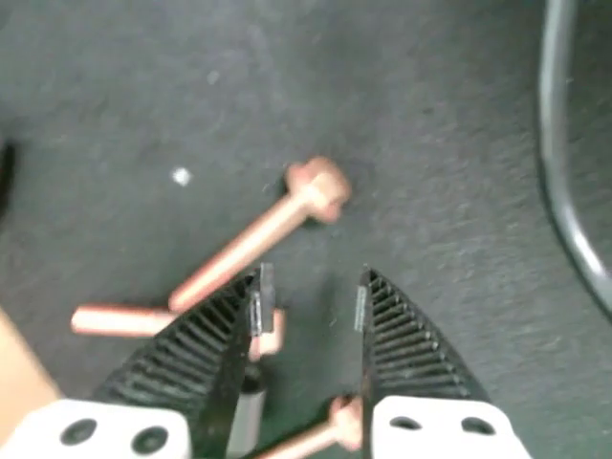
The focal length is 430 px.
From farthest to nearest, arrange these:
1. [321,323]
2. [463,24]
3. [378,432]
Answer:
1. [321,323]
2. [463,24]
3. [378,432]

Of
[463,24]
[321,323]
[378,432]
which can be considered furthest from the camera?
[321,323]

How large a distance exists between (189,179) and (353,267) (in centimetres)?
6.2

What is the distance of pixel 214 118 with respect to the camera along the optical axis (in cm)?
13.2

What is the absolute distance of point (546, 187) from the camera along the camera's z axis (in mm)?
134

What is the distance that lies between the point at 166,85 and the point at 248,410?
0.120 meters

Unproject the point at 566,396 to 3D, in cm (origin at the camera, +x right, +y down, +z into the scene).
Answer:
(10.1, 6.3, 16.7)

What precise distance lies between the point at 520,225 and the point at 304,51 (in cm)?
8.7

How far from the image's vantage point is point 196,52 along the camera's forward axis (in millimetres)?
125

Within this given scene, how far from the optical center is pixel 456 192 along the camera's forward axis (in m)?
0.137

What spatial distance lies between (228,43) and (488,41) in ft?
0.238

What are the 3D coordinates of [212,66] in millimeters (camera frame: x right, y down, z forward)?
(-27, -49, 127)

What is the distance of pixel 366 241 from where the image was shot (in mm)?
146

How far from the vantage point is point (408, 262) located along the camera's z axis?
14.8 cm

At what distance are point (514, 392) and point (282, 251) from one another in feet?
0.349

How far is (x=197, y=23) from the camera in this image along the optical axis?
0.122 metres

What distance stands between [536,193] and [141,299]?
0.141 metres

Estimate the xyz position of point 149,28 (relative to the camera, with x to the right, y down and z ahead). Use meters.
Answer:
(-0.045, -0.058, 0.124)

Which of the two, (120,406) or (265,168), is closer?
(120,406)

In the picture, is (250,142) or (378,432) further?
(250,142)

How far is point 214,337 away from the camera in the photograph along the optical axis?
3.93 inches

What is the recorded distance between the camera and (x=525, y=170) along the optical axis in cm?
13.3

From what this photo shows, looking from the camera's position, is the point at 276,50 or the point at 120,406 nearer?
the point at 120,406
